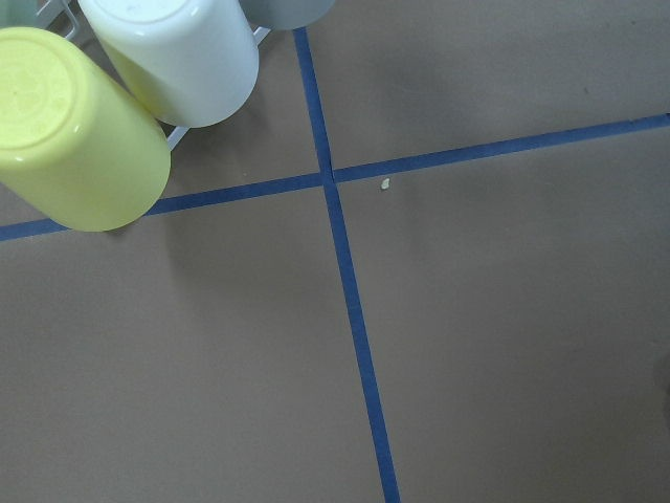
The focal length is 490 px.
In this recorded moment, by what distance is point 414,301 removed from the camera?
0.338 meters

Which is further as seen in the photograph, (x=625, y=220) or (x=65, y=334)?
(x=625, y=220)

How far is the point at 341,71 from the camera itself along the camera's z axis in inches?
14.00

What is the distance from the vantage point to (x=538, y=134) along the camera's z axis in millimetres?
359

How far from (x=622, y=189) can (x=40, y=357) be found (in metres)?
0.422

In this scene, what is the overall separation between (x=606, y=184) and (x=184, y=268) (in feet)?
1.013

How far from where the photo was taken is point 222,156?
34.2 cm

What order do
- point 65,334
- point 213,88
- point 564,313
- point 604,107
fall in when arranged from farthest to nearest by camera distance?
point 604,107
point 564,313
point 65,334
point 213,88

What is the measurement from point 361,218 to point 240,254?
3.46 inches

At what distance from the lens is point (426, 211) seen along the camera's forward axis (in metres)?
0.346

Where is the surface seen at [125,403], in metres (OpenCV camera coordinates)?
(-0.137, 0.097, 0.317)

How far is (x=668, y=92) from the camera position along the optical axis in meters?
0.370

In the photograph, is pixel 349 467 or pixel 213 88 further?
pixel 349 467

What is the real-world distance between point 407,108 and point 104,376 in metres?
0.279

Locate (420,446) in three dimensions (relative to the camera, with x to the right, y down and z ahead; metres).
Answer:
(0.057, 0.129, 0.325)

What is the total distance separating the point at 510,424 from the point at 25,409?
12.58 inches

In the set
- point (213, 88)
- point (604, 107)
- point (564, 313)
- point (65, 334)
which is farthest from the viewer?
point (604, 107)

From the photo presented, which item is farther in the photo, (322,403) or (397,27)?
(397,27)

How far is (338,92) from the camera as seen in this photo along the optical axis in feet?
1.160

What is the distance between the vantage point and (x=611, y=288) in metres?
0.348

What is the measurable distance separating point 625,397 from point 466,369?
0.114m

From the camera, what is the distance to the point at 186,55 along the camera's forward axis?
0.678ft

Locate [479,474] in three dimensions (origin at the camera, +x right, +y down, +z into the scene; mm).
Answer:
(97, 147, 326)
